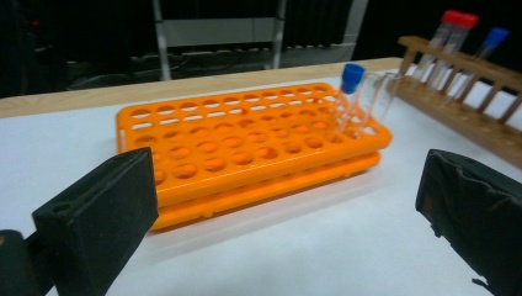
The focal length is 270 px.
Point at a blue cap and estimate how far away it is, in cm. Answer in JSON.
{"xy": [353, 70], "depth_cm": 20.3}
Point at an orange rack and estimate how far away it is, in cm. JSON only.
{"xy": [250, 144], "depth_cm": 22.8}
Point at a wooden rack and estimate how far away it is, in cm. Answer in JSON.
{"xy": [484, 128], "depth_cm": 35.4}
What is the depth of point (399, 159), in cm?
31.0
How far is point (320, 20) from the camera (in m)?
2.36
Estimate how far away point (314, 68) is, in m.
0.56
